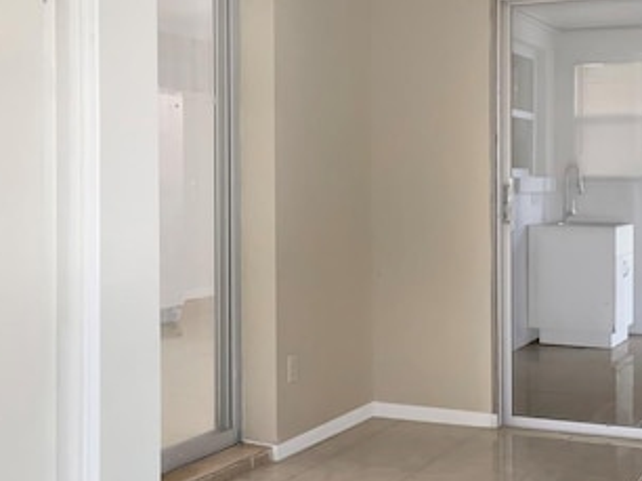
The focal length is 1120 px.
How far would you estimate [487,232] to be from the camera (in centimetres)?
555

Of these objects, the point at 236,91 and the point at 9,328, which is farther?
the point at 236,91

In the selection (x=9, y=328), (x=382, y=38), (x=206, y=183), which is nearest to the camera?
(x=9, y=328)

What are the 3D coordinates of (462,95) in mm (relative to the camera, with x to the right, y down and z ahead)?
(708, -724, 5577)

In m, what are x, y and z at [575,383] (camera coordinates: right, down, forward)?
(1.26, 0.70, 5.52)

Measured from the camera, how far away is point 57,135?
253 centimetres

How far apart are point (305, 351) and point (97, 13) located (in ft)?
9.43

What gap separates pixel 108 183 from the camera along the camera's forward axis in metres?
2.55

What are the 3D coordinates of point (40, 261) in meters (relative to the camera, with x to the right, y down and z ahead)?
(-0.63, 0.05, 2.51)

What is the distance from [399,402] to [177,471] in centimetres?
162

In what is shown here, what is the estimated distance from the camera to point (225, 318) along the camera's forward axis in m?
4.89

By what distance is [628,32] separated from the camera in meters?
5.27

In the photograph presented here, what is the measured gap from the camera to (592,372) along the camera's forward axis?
5.48 m

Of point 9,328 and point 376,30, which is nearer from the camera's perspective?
point 9,328

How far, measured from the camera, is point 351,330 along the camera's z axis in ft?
18.4

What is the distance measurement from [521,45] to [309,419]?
2.10 meters

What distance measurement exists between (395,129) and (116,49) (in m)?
3.28

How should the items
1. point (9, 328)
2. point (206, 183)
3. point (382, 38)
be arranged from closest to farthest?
point (9, 328) < point (206, 183) < point (382, 38)

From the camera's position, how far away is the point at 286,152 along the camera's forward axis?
497 cm

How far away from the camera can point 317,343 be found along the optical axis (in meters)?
5.28

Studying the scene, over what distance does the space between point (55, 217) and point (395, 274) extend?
11.1 feet

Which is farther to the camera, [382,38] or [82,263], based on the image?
[382,38]

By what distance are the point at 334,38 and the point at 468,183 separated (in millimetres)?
985
